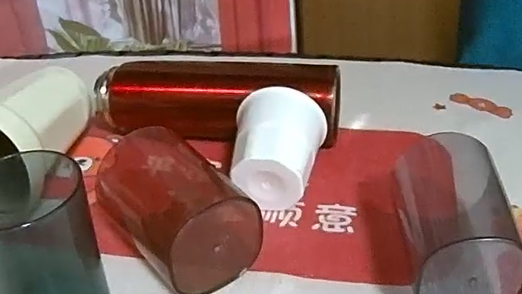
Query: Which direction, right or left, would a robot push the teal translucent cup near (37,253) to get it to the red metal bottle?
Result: Right.
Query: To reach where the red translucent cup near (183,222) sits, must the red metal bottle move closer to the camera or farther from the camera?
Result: Closer.
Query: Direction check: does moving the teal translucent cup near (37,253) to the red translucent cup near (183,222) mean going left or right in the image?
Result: Right.
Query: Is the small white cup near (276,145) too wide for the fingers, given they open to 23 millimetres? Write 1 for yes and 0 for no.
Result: 1
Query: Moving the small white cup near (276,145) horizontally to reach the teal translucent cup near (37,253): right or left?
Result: Left.
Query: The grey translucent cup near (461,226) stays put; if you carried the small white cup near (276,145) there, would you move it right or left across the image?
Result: Right.
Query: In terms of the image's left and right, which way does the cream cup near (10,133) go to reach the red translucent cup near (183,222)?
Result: Right.
